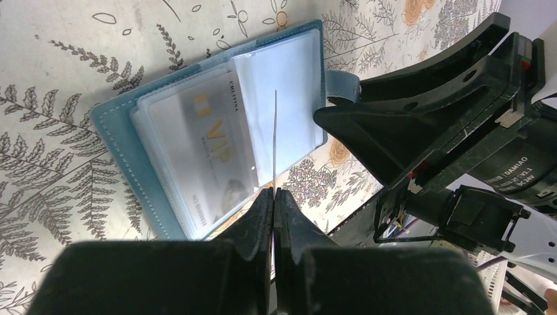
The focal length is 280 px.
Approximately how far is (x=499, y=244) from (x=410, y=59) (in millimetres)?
258

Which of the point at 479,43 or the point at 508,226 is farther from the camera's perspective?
the point at 508,226

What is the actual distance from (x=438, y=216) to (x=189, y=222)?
0.386 metres

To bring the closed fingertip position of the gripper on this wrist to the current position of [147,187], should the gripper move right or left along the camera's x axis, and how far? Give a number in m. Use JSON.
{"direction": "left", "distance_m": 0.068}

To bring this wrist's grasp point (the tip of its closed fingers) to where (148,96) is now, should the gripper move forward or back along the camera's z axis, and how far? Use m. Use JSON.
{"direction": "back", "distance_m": 0.019}

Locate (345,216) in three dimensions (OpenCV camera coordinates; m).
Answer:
(0.081, 0.070, 0.350)

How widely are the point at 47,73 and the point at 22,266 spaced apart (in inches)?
3.45

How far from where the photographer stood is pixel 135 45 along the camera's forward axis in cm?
12.9

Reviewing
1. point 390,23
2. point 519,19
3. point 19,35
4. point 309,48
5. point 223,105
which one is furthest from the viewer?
point 519,19

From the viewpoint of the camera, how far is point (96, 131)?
12.9 cm

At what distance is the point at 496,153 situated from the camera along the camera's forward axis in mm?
160

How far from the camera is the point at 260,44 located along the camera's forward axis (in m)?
0.176

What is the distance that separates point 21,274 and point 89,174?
5.3cm

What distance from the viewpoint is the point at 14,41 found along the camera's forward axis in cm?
10.2

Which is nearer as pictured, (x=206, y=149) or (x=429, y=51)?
(x=206, y=149)

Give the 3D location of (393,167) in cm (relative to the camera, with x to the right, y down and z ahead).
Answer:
(8.2, 0.5, 20.3)

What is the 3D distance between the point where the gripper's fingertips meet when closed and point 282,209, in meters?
0.041

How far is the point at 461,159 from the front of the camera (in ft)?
0.530

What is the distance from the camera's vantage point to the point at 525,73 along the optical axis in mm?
143

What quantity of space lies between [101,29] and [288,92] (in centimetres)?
11.4

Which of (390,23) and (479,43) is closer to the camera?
(479,43)

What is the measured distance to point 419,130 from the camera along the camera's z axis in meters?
0.175

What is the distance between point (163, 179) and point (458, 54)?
0.625ft

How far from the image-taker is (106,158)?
13.7cm

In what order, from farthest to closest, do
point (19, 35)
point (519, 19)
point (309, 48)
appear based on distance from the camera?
point (519, 19), point (309, 48), point (19, 35)

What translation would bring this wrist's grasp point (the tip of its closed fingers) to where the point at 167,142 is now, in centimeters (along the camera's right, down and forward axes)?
(-5.5, -2.8, -0.6)

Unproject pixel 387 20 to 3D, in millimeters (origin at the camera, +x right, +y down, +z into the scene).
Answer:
(105, -136, 272)
